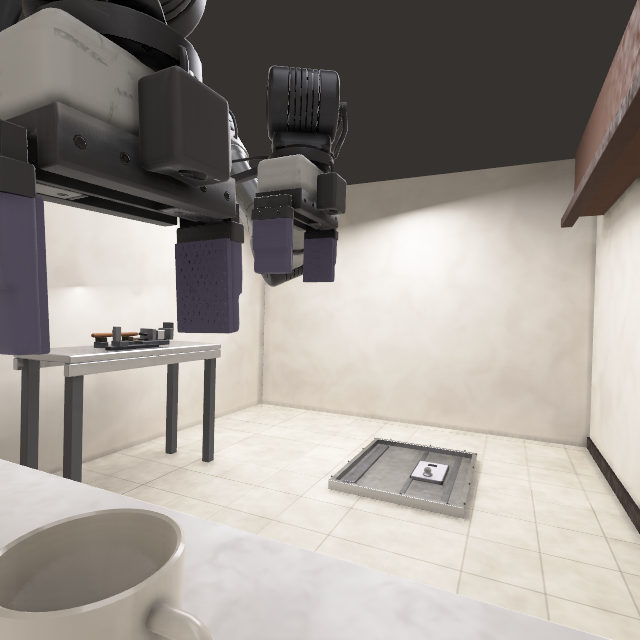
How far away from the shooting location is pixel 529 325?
3553mm

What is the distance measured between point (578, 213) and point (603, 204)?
0.19 m

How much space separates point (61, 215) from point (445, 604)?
9.727 ft

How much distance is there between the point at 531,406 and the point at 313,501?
2.28 m

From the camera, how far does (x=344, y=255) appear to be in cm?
427.6

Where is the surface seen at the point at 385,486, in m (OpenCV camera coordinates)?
(0.393, 1.000, 2.453)

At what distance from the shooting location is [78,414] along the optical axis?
1944 mm

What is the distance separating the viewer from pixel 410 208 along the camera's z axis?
3987 millimetres

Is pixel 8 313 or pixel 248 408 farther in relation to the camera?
pixel 248 408

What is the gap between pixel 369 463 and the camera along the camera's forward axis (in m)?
2.78

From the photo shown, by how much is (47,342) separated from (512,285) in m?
3.92

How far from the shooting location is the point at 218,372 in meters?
4.00

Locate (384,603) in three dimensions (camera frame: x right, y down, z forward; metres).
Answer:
(0.049, 0.213, 0.307)

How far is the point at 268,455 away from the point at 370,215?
8.288 feet

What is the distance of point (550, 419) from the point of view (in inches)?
137.23

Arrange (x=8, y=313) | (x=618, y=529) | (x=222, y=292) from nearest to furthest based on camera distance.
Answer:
(x=8, y=313) < (x=222, y=292) < (x=618, y=529)

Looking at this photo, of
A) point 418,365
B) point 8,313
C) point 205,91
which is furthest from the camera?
point 418,365

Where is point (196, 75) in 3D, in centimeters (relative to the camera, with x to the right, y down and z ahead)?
(-5.4, -10.8, 18.0)

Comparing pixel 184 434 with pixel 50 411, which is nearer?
pixel 50 411

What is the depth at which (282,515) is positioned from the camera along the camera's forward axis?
210.3 cm

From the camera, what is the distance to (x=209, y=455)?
281.7 cm

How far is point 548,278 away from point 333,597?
3.77m

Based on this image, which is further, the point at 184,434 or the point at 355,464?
the point at 184,434
